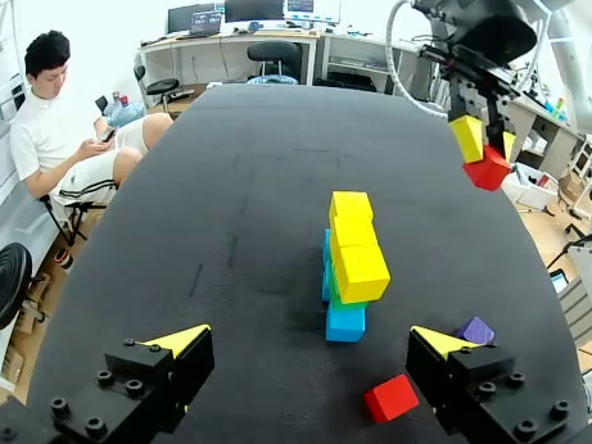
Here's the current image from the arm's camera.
need distance pixel (x=365, y=85) to pixel (x=171, y=68)
Measure in metres. A rough figure will do. Answer in a sentence.
Answer: I'd say 2.21m.
what depth is pixel (x=171, y=68) at
Measure in metres. A rough figure will do. Tell me briefly.
Answer: Roughly 2.58m from the viewpoint.
Tell me how far it is between pixel (x=453, y=362) and pixel (x=203, y=154). Measure in metres. A rough figure will do. Tell me briefly.
Answer: Best guess: 0.45m.
